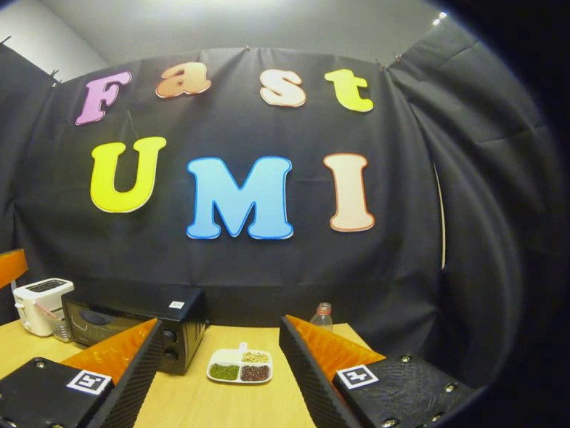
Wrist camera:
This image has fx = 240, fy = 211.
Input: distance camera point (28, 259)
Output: approximately 0.502 m
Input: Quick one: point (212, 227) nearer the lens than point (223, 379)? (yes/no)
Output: no
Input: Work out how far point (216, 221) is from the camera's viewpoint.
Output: approximately 0.638 m
